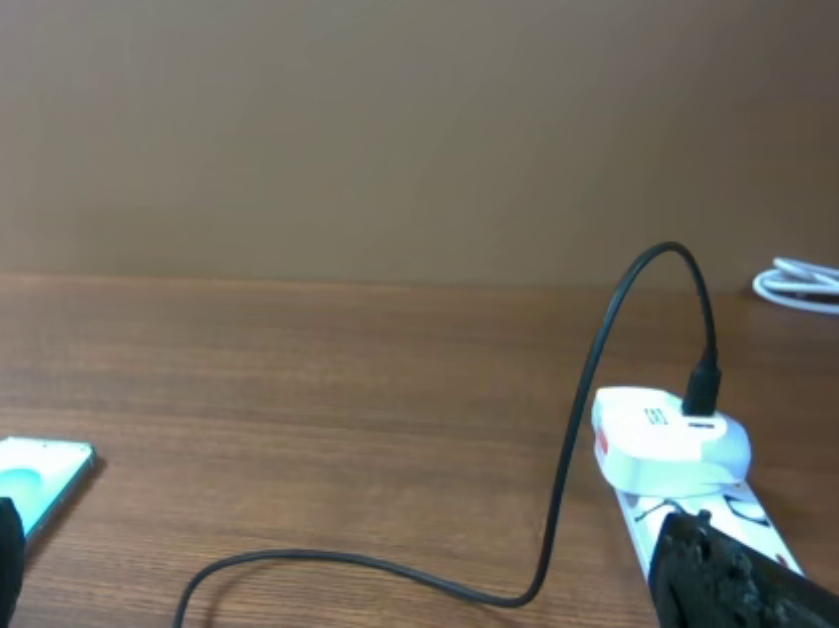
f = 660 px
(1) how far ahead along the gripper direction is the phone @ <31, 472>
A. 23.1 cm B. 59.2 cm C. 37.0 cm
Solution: A.
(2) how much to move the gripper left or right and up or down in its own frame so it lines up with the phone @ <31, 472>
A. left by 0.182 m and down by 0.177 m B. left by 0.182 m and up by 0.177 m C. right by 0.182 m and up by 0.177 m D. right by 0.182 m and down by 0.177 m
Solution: A.
